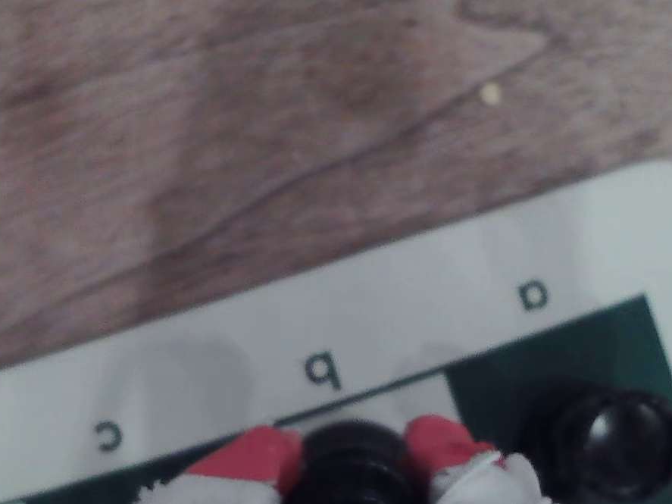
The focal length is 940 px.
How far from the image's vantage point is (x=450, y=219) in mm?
160

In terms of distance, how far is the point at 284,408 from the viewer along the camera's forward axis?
15.3cm

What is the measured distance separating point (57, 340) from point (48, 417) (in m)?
0.014

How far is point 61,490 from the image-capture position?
151 millimetres

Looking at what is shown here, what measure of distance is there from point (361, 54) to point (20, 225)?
0.070m

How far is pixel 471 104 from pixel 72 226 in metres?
0.074

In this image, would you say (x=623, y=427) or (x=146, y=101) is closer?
(x=623, y=427)

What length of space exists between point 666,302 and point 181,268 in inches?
3.32

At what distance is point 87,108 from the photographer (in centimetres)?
16.8

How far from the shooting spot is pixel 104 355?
0.513ft

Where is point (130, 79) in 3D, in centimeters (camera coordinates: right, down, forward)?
(-3.8, -3.2, 16.9)

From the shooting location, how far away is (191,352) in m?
0.156

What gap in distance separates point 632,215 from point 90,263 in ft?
0.313

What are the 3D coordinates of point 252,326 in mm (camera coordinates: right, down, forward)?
(-14, 12, 156)

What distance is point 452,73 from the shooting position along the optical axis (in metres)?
0.166

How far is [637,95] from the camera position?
0.163 m

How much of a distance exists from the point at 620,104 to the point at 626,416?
7.0 centimetres

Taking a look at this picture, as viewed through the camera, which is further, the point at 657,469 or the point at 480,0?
the point at 480,0

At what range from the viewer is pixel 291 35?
16.9cm

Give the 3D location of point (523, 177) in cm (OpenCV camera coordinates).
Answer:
(3.3, -1.3, 16.1)

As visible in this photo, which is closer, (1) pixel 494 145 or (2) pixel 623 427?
(2) pixel 623 427
